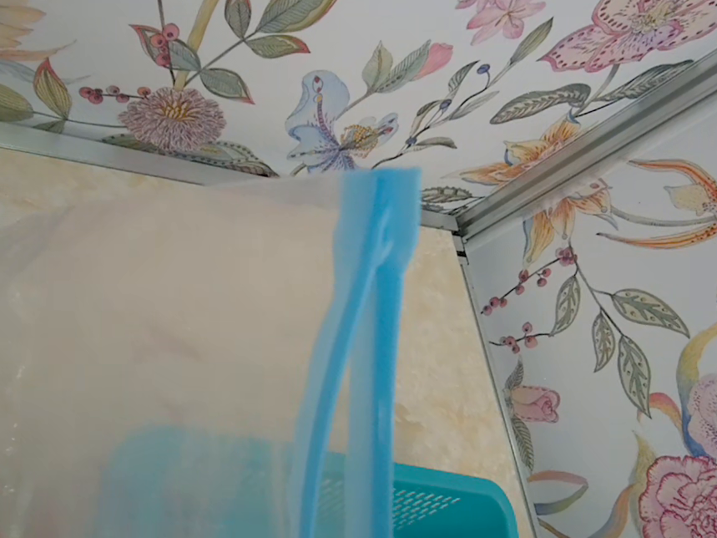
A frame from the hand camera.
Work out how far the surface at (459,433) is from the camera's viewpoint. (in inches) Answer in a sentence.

The distance between the lens and the surface at (459,433) is 24.8 in.

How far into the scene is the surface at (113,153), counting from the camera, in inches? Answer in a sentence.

In this image, the depth of the surface at (113,153) is roughly 19.1 in.

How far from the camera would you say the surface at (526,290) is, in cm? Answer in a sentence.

From the lens, the surface at (526,290) is about 78.6 cm away.

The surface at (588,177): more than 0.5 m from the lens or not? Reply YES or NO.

YES

